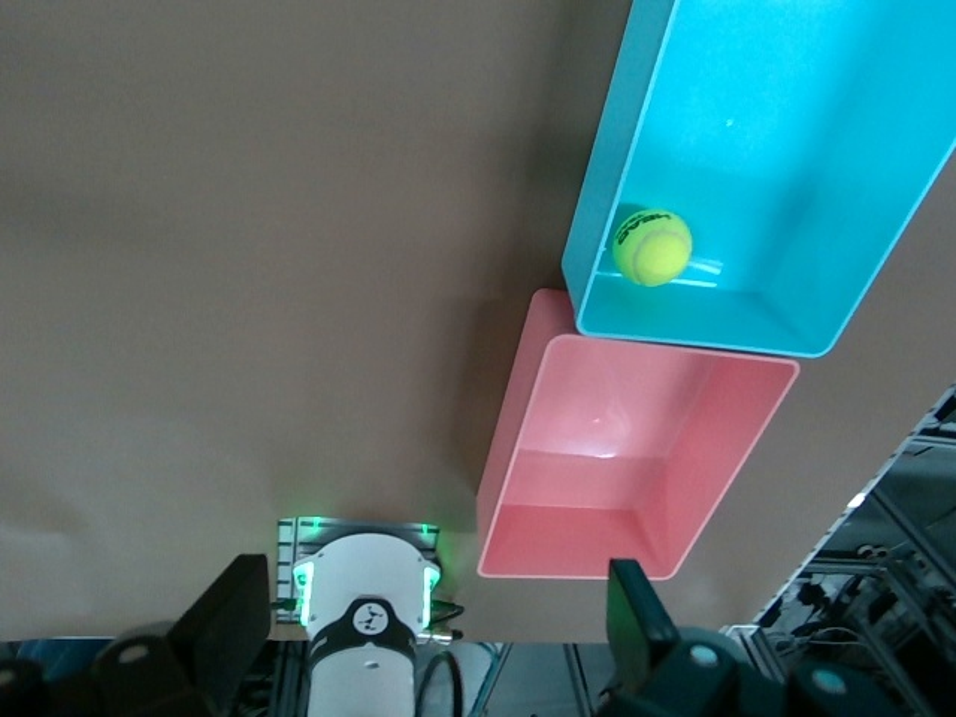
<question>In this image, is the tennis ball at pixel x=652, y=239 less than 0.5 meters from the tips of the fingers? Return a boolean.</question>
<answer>true</answer>
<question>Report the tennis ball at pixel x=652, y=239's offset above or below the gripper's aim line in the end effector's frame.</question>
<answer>0.123 meters up</answer>
